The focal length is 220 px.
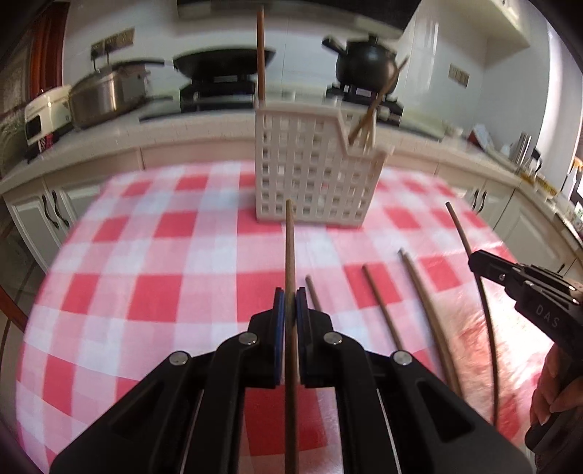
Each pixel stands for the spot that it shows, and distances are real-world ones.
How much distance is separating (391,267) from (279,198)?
157mm

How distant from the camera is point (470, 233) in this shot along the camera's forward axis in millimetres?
326

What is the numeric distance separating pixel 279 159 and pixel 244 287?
0.14m

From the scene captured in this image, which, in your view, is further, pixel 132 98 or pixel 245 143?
pixel 132 98

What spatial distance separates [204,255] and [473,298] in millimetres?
340

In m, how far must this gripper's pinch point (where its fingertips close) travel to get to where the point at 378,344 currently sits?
0.11

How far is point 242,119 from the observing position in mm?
359

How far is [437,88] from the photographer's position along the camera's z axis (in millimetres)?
814

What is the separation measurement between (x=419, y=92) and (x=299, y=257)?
1.19 m

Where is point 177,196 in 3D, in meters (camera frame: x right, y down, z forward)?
(-0.179, -0.069, 0.321)

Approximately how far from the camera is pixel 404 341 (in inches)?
6.96

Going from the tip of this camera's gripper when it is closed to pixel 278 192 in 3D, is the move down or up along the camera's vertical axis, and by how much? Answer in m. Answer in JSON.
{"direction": "up", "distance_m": 0.090}

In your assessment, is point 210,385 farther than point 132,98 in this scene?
No

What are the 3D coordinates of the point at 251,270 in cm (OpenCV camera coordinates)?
(-4.0, 3.1, 22.8)

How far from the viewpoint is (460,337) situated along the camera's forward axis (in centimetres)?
17.6

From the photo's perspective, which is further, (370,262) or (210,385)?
(370,262)

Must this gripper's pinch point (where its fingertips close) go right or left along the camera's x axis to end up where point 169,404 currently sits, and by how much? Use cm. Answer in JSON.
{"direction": "left", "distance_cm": 3.5}

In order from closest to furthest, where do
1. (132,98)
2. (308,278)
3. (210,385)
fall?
(210,385) → (308,278) → (132,98)

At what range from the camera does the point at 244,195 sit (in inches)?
13.23

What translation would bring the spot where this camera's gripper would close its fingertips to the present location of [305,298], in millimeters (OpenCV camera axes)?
(7, -6, -20)

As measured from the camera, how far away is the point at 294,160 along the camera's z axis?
22.9 centimetres

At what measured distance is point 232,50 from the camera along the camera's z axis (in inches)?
15.39

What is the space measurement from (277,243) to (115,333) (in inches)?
8.05

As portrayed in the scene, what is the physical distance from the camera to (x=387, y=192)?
394 millimetres

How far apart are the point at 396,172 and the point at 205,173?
420mm

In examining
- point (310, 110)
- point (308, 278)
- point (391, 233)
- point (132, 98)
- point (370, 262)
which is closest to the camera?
point (310, 110)

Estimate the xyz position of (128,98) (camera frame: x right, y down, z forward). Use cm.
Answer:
(-54.2, -46.9, 48.8)
